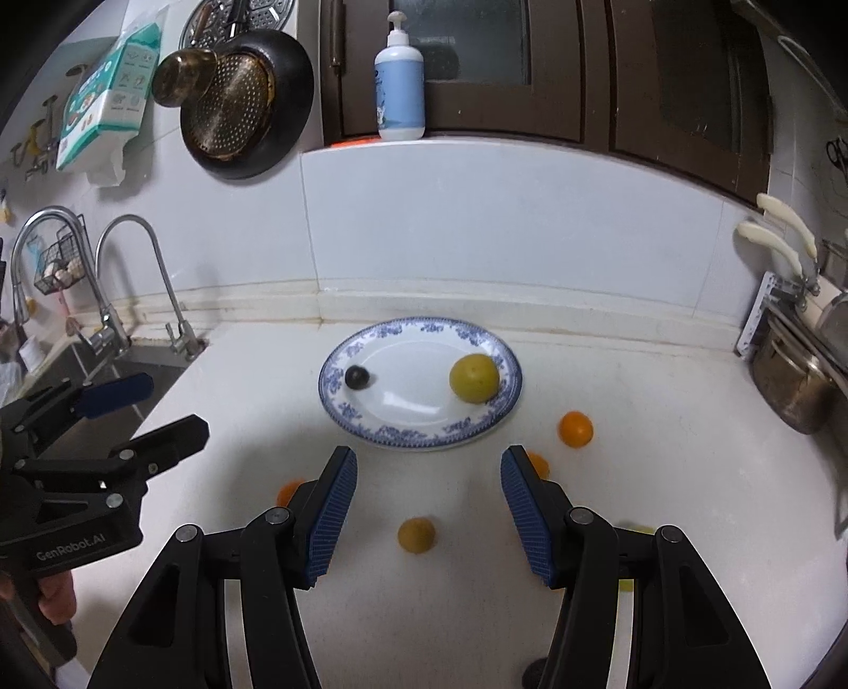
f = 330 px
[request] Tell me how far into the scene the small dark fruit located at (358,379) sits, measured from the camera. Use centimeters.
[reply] I'd say 33.4 cm.
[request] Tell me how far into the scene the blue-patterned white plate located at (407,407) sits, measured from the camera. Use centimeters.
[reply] I'd say 32.2 cm.
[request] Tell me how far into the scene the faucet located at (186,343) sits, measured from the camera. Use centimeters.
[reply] I'd say 41.6 cm.
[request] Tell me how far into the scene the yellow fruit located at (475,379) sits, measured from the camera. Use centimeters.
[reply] I'd say 30.0 cm.
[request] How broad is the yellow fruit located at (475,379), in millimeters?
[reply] It measures about 48 mm.
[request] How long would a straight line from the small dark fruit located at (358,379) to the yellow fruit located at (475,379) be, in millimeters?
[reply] I'd say 122 mm.
